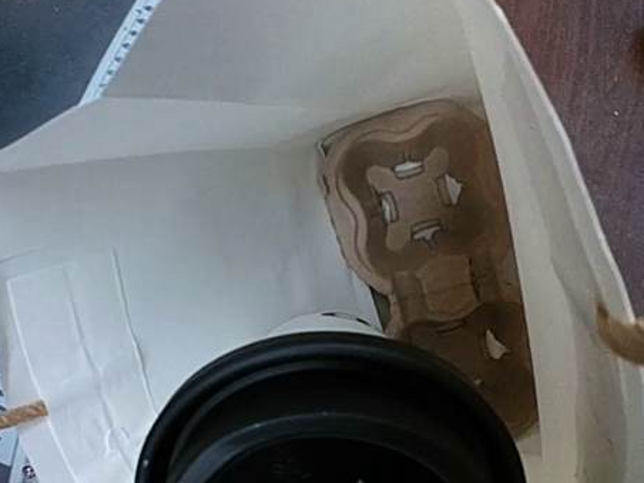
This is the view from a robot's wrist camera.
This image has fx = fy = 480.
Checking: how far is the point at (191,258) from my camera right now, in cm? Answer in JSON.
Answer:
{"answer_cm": 28.1}
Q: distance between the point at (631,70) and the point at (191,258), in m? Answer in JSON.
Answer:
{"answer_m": 0.466}
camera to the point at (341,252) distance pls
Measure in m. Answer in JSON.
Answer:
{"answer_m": 0.314}
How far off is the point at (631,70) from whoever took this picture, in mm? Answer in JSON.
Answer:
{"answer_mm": 416}
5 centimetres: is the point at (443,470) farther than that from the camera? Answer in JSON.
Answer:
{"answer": true}
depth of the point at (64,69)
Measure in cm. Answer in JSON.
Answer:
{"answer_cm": 29.3}
